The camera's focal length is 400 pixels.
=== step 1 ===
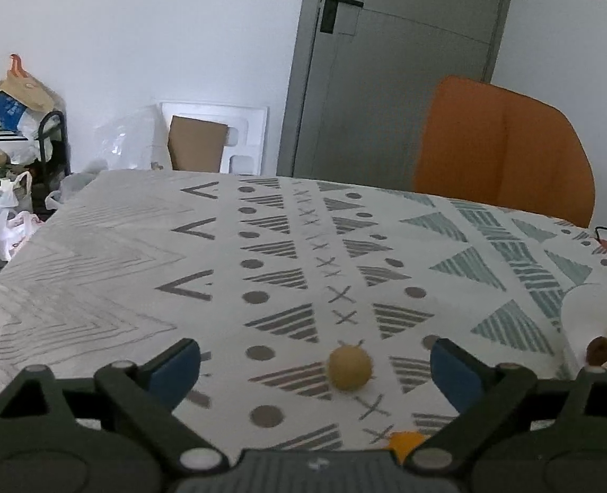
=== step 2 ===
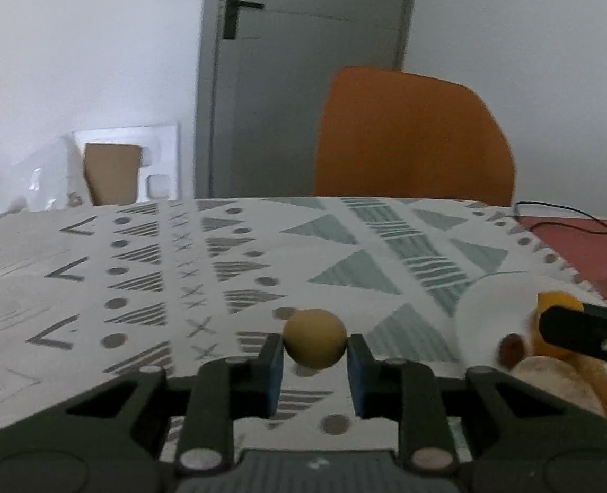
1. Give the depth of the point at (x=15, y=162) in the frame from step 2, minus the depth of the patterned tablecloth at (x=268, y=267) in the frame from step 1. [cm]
105 centimeters
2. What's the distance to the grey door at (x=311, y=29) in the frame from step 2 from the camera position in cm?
148 centimeters
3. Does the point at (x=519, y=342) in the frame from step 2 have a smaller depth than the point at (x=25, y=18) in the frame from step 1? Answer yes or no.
yes
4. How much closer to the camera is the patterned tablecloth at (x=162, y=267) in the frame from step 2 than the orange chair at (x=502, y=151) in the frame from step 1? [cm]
43 centimeters
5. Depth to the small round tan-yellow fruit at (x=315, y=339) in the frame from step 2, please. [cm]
13 centimeters
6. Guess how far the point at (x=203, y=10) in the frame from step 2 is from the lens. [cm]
132 centimeters
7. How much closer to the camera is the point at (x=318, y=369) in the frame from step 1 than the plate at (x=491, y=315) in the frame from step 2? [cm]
5 centimeters
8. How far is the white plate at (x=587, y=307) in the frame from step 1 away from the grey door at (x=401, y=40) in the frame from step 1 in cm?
151 centimeters
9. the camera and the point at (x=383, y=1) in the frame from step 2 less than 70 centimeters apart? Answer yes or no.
no
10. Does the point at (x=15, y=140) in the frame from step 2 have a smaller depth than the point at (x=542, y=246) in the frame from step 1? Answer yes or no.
no
